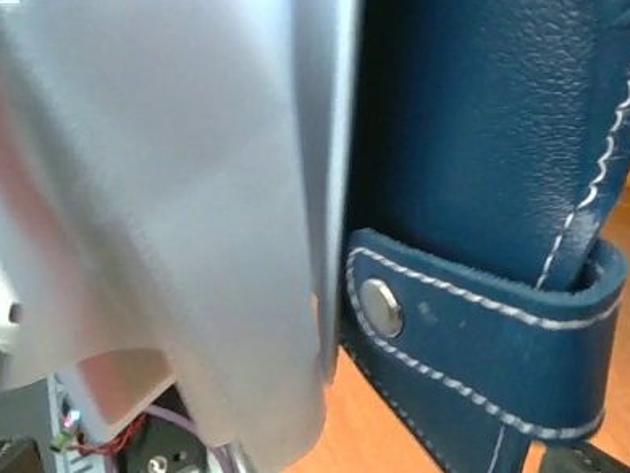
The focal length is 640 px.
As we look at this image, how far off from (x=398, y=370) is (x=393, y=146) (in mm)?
37

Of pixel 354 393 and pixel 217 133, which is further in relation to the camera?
pixel 354 393

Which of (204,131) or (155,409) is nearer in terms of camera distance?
(204,131)

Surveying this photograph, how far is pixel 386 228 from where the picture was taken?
0.305 feet

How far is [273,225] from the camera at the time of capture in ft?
0.293

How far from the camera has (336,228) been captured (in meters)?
0.094

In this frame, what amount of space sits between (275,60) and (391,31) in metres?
0.015

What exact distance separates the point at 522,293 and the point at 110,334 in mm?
59

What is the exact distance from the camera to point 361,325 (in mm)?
102

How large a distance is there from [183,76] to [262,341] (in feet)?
0.141

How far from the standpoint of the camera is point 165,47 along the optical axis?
0.232 ft

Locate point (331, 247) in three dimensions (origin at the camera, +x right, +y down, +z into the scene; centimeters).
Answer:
(0.2, 0.2, 9.6)

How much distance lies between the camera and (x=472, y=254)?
8.3 cm

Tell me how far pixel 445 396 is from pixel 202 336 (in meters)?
0.037

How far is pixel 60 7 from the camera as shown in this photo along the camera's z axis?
0.205ft

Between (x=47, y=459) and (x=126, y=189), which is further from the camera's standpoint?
(x=47, y=459)

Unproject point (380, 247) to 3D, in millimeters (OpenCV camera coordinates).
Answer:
(9, 2, 91)

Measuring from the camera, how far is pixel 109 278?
87 millimetres

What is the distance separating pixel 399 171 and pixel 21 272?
51 mm

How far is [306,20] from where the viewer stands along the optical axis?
7.9cm

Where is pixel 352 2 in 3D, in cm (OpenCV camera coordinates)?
(0.4, -2.7, 7.5)
